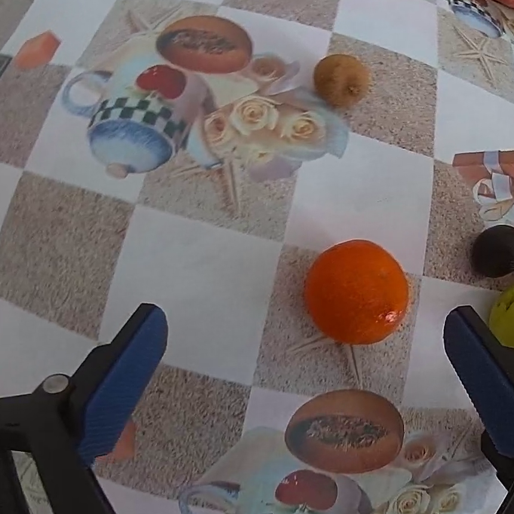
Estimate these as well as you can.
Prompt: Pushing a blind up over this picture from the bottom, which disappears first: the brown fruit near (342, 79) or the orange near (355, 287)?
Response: The orange.

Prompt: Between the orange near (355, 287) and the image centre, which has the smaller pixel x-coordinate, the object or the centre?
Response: The centre.

